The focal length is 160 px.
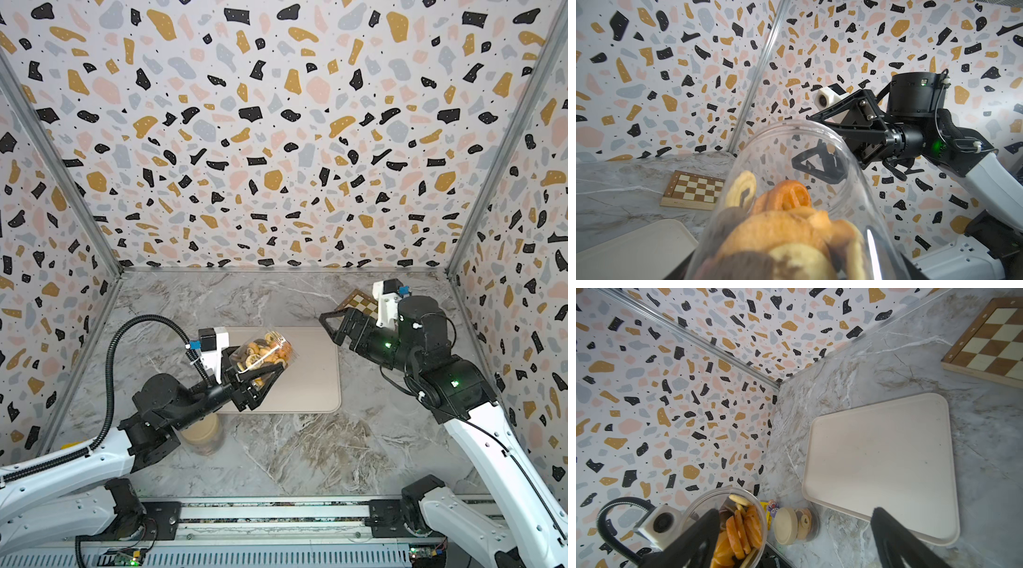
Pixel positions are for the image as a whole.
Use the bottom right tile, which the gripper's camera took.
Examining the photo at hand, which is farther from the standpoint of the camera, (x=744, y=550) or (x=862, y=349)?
(x=862, y=349)

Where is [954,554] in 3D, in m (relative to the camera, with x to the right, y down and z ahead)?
(0.256, 0.191, 0.252)

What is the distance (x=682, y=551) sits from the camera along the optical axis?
6.5 centimetres

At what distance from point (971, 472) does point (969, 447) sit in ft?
0.127

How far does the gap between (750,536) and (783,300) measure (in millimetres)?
603

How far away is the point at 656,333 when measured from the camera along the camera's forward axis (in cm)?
64.2

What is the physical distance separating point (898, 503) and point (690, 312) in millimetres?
888

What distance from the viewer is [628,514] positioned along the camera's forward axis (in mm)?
553

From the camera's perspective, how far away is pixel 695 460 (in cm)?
69.3

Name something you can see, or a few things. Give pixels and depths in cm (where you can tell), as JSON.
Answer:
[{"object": "beige lid", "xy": [795, 525], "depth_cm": 39.7}, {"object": "wooden chessboard", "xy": [994, 344]}]

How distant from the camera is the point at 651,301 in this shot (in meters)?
0.589

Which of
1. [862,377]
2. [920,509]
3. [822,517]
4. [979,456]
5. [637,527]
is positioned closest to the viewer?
[637,527]

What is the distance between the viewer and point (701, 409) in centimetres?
72.7

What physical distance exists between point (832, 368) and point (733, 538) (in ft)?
1.943

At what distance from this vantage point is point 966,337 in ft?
0.974

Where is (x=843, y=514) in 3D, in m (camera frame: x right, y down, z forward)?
(0.125, 0.215, 0.411)

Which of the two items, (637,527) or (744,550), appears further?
(637,527)

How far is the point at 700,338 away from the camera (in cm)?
71.8
